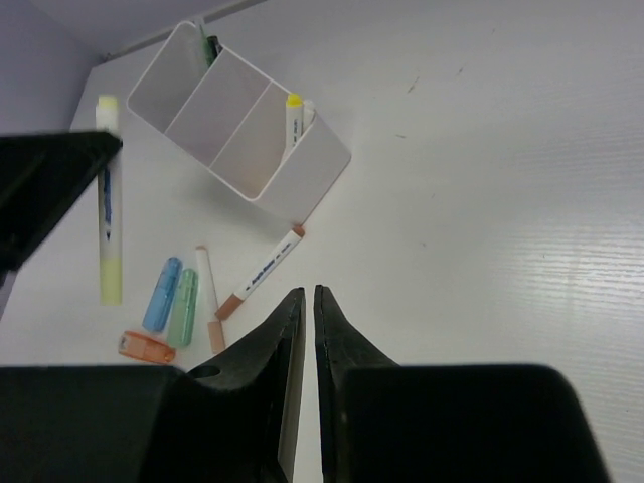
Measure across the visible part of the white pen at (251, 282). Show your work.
Real span ~ 12.4 cm
Edge pixels: (218, 319), (302, 228)
Span in the image = sqrt((302 - 218)**2 + (319 - 228)**2) = 124 px
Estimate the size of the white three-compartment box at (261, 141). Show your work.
Real span ~ 19.6 cm
Edge pixels: (154, 59), (326, 191)
Span in the image = sqrt((326 - 154)**2 + (191 - 59)**2) = 217 px
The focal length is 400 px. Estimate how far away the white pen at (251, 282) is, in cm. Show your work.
Depth = focal length * real span / span in the image = 400 * 12.4 / 124 = 40.0 cm
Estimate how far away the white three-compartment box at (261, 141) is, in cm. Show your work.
Depth = focal length * real span / span in the image = 400 * 19.6 / 217 = 36.1 cm
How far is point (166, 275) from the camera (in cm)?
44.6
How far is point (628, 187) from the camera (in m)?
0.263
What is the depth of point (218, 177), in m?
0.336
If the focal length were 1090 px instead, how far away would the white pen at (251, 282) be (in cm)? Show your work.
Depth = focal length * real span / span in the image = 1090 * 12.4 / 124 = 109.0 cm
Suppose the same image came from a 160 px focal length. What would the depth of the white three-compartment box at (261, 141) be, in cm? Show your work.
Depth = focal length * real span / span in the image = 160 * 19.6 / 217 = 14.5 cm
